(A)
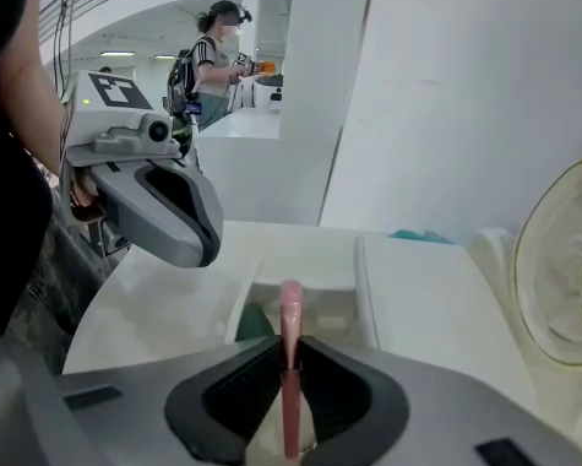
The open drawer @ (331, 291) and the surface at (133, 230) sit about 5.7 in from each other.
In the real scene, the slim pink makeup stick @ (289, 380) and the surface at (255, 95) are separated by 92.2 in, point to point.
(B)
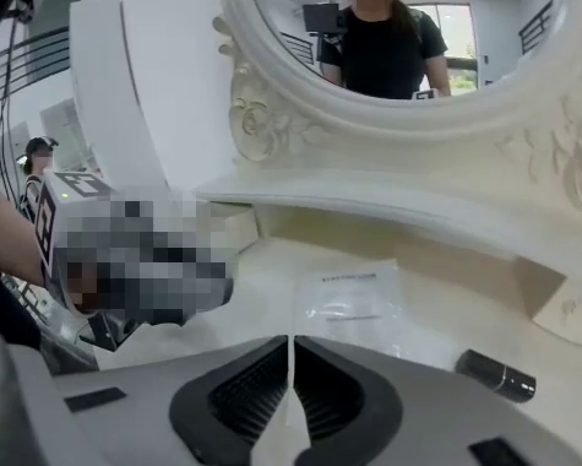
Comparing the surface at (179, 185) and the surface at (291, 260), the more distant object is the surface at (179, 185).
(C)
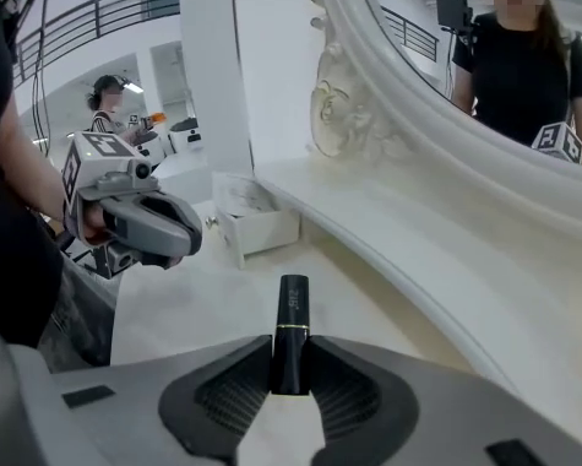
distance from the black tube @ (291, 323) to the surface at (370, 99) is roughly 10.9 in
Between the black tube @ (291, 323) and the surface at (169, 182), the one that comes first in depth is the black tube @ (291, 323).
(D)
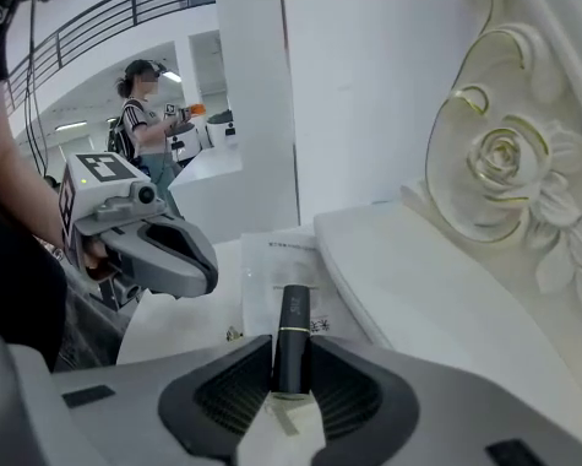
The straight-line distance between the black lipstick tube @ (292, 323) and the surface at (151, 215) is 7.1 in.
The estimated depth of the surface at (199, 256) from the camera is 5.8 in.
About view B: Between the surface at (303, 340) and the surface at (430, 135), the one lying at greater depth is the surface at (430, 135).
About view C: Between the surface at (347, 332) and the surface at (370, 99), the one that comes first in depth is the surface at (347, 332).
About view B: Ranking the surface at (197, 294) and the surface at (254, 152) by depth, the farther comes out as the surface at (254, 152).
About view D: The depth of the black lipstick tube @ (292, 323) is 4.4 in.
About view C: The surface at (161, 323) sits 7.4 in from the camera.
